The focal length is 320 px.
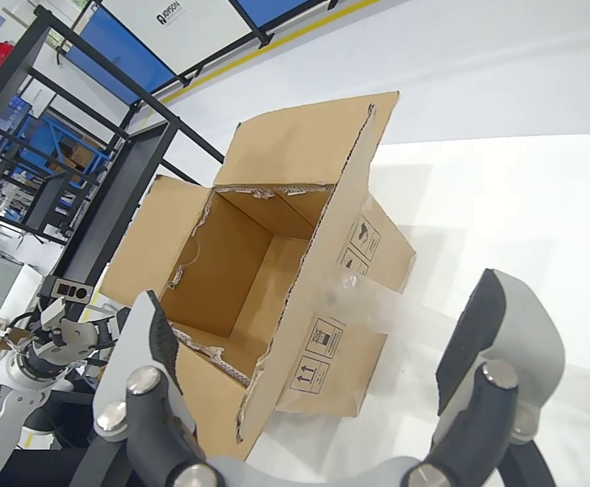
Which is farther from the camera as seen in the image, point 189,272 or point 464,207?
point 189,272

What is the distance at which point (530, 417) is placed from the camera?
7.0 centimetres

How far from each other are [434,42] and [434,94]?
1.223ft

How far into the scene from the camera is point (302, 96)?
6.757ft

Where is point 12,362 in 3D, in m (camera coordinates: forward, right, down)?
(0.454, -0.395, 0.167)

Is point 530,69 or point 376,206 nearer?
point 376,206

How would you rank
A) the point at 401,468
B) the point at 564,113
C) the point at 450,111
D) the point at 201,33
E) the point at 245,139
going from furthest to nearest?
the point at 201,33 > the point at 450,111 > the point at 564,113 > the point at 245,139 > the point at 401,468

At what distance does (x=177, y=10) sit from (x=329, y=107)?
3.17m

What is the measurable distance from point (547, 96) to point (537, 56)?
22.9cm

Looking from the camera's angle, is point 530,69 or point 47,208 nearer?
point 530,69

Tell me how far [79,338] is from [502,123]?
1.38m

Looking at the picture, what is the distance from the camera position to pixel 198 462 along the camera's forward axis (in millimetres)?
64

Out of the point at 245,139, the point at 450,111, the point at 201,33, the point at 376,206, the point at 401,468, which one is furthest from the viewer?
the point at 201,33

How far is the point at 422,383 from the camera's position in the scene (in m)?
0.35

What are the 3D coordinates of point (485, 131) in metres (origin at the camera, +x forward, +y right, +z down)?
(1.136, 0.714, -0.420)

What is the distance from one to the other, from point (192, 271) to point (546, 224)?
50.1 centimetres

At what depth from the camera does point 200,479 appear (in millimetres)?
57

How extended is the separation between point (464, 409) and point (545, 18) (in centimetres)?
179.4

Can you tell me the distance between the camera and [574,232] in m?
0.31

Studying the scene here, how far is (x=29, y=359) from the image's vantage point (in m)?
0.45

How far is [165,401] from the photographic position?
77mm

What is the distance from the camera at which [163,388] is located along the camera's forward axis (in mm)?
80

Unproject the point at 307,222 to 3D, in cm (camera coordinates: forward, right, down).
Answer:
(50.1, 1.6, -2.8)
